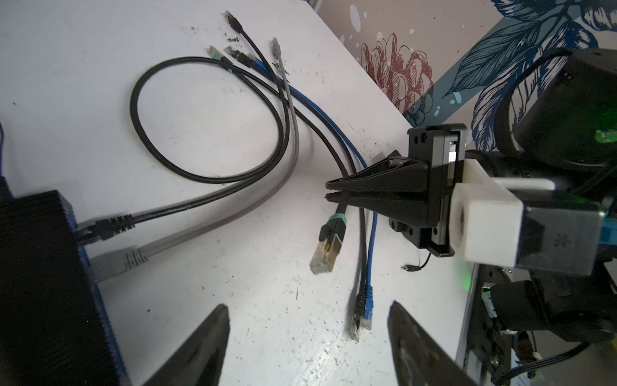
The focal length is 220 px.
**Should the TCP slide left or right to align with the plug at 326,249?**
Looks like right.

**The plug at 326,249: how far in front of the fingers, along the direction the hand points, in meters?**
Close to 0.041 meters.

